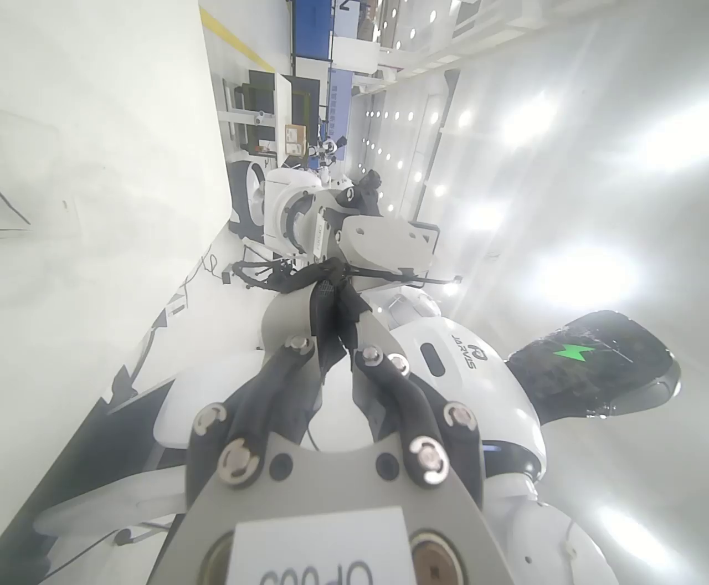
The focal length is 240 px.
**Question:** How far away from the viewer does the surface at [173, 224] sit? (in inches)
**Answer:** 18.2

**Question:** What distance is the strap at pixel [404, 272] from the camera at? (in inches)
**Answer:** 5.4

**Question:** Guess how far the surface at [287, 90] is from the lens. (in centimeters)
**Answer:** 201.6

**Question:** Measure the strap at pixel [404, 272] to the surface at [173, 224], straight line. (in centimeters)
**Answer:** 49.2

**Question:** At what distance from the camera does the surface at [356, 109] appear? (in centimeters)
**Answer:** 639.5

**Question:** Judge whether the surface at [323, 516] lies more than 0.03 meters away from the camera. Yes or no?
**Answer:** Yes.

